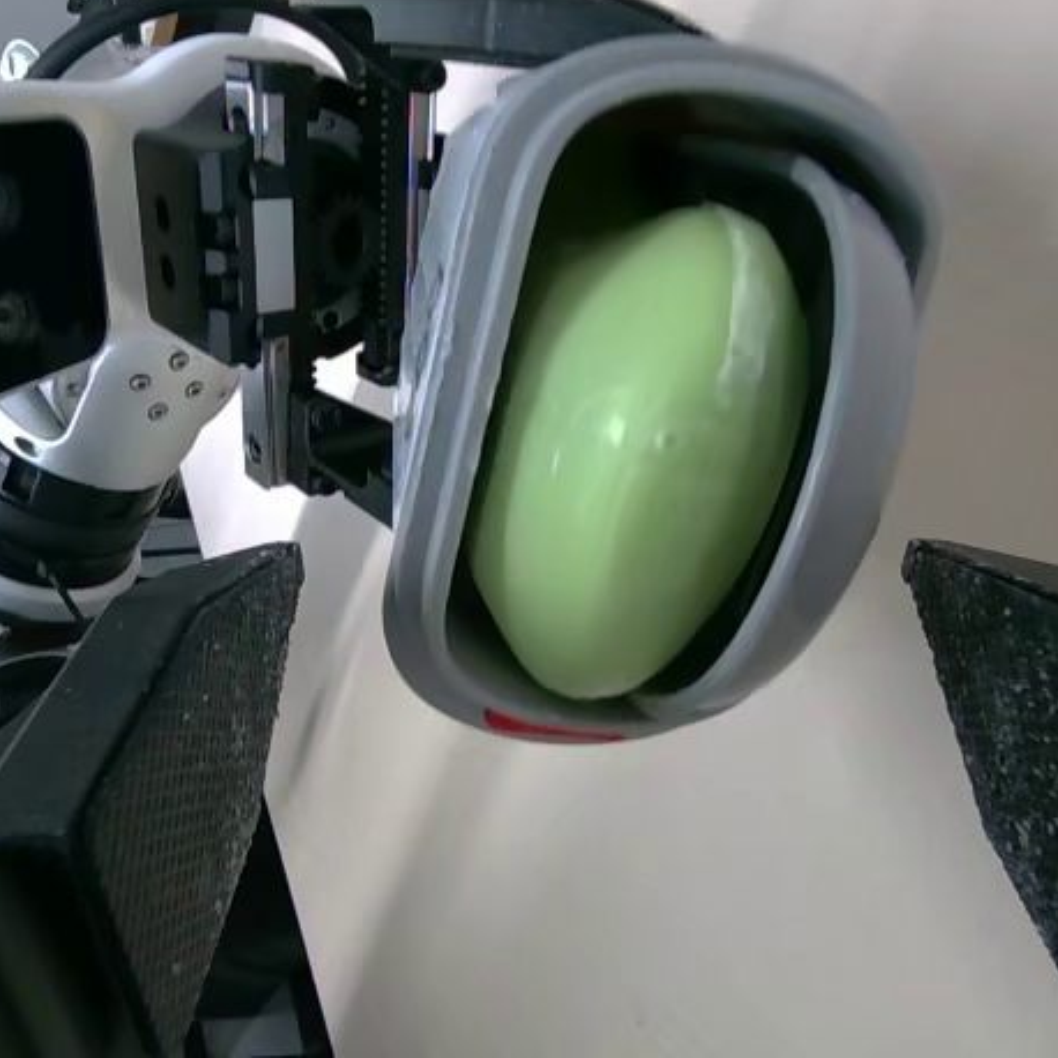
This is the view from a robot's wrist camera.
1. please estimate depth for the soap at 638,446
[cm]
Roughly 7.0 cm
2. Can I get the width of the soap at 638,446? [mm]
Roughly 25 mm
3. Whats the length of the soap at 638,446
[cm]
Roughly 4.6 cm
